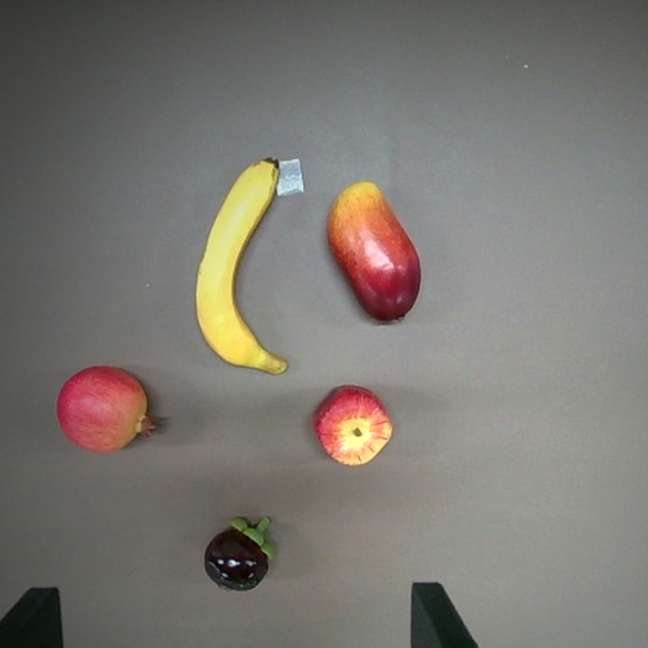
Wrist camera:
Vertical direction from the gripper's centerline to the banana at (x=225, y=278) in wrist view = up
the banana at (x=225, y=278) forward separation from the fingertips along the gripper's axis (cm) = 36.5
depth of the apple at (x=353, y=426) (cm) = 51.1
